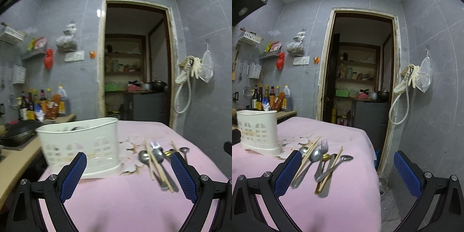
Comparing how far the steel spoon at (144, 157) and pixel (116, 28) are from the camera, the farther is pixel (116, 28).
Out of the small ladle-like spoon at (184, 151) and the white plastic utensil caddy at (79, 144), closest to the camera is the white plastic utensil caddy.
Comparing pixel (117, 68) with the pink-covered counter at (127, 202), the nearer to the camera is the pink-covered counter at (127, 202).
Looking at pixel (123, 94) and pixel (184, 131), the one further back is pixel (123, 94).
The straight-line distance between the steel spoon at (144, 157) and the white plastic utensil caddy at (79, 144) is 18.6 centimetres.
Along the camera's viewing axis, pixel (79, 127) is 27.5 centimetres out.
